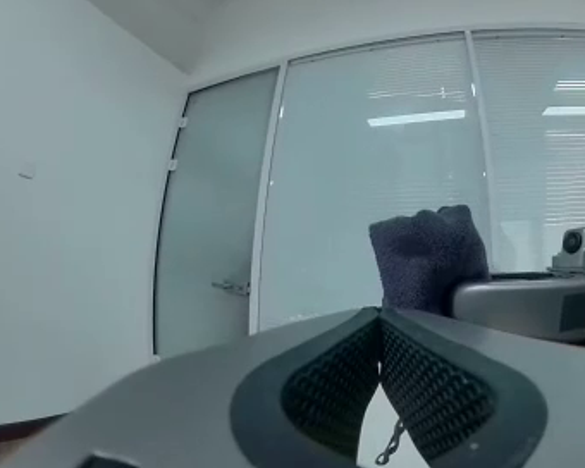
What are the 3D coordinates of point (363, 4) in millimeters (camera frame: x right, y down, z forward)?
(350, -1416, 1183)

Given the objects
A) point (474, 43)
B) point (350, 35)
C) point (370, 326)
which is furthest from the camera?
point (350, 35)

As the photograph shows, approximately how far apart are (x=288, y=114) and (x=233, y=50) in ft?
2.93

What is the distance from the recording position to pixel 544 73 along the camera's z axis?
2.173 feet

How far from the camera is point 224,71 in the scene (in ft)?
5.63

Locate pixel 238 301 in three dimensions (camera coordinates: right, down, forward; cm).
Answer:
(-29.2, 36.0, 144.3)

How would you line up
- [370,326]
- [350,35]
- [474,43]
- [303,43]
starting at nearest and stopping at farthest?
1. [370,326]
2. [474,43]
3. [350,35]
4. [303,43]

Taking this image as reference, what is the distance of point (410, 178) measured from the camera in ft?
3.30

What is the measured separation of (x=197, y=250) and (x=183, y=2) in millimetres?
2045

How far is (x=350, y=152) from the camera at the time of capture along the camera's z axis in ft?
3.82

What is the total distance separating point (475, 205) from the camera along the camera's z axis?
2.785ft

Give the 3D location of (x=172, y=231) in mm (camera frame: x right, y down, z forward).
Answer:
(-800, -1, 1786)

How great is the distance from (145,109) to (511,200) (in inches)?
87.42

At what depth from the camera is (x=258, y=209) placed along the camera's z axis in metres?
1.39

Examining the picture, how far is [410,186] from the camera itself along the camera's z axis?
1.00 metres

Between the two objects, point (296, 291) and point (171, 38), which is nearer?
point (296, 291)

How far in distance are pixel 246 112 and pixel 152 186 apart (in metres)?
0.85

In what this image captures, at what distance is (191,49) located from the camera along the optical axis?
192.4 centimetres

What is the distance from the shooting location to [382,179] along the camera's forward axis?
1072mm

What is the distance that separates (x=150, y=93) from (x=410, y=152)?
70.65 inches

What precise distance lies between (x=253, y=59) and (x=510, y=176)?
1.73 metres

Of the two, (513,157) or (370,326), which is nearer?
(370,326)

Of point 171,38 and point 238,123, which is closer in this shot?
point 238,123
